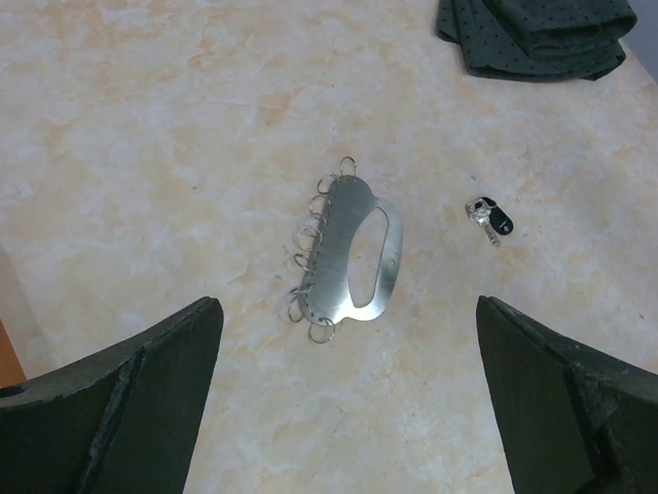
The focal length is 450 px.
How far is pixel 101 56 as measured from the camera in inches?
16.87

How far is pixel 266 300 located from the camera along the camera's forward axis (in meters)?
0.382

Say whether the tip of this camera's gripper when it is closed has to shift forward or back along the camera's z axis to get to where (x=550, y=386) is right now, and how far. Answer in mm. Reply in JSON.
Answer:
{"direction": "back", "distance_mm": 57}

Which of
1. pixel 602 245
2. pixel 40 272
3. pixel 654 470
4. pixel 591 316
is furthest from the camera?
pixel 602 245

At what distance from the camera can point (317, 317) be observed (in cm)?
38.6

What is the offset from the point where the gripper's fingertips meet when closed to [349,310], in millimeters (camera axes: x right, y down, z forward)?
(11, 37, 245)

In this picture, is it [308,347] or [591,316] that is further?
[591,316]

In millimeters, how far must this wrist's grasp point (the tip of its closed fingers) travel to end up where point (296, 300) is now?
242

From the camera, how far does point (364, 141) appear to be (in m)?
0.461

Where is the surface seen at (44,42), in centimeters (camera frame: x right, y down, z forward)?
(-26.4, -19.0, 42.1)

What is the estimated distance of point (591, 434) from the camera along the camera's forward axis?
0.077 meters

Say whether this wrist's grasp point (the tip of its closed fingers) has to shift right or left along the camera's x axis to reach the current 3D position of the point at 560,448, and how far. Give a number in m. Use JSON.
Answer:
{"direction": "right", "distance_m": 0.040}

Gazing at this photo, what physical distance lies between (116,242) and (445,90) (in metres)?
0.386

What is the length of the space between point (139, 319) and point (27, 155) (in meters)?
0.171

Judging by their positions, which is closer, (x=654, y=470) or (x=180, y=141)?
(x=654, y=470)

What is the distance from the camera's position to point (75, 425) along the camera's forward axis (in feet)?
0.234

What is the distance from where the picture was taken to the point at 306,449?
34.8cm

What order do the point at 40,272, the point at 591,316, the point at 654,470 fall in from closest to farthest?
1. the point at 654,470
2. the point at 40,272
3. the point at 591,316

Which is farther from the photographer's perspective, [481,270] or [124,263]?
[481,270]

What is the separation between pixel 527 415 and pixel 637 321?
456 millimetres

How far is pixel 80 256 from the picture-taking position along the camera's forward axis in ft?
1.186

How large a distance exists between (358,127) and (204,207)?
0.595 ft

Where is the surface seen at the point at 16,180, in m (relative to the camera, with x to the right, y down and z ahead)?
(-0.256, -0.054, 0.372)

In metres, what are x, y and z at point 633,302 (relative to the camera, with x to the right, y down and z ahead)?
(0.333, 0.060, 0.467)

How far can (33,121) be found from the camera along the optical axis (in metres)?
0.392

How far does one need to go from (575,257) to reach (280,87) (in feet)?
1.194

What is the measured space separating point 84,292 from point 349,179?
0.250 m
